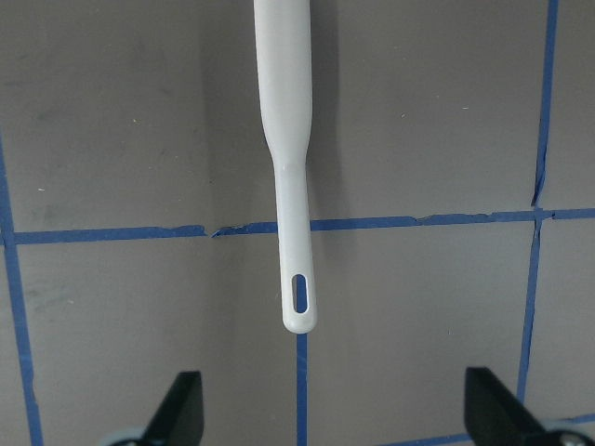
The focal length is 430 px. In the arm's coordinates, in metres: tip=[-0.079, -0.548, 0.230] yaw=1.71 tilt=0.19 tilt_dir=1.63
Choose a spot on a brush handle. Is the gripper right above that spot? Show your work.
Brush handle: at (282, 20)
Spot straight below the gripper: (278, 282)
Offset right in the picture ≈ 0.009 m
Offset up in the picture ≈ 0.180 m
Picture right, in the arm's axes = (cos(yaw), sin(yaw)) = (cos(1.71), sin(1.71)) = (-0.139, 0.990)
Picture up, in the arm's axes = (-sin(yaw), cos(yaw)) = (-0.990, -0.139)
Move = offset right · picture right + offset up · picture up = 0.009 · (-0.139, 0.990) + 0.180 · (-0.990, -0.139) = (-0.179, -0.016) m
New position = tip + move = (-0.079, -0.548) + (-0.179, -0.016) = (-0.258, -0.564) m
Length of the move = √((-0.179)² + (-0.016)²) = 0.180 m
Lined up (within 0.02 m)? 0.180 ≥ 0.02, so no
